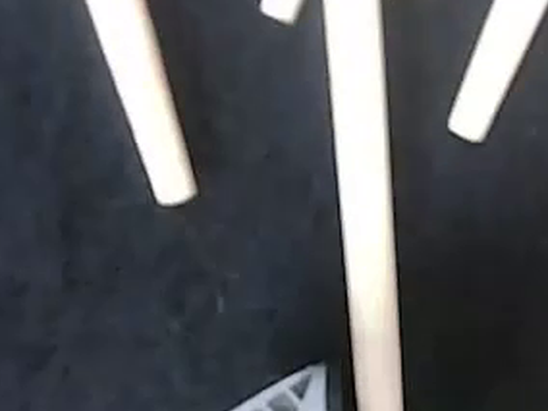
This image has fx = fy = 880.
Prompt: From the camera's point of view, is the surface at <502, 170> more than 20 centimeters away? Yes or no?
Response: no

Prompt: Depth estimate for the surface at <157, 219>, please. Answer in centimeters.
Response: Maybe 10.0 centimeters.

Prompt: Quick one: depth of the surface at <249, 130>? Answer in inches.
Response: I'd estimate 3.7 inches.

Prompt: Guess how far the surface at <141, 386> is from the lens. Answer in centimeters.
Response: Looks like 11.1 centimeters.

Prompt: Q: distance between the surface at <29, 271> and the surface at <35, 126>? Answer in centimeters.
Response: approx 1.8 centimeters

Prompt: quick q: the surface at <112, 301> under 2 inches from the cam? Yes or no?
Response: no

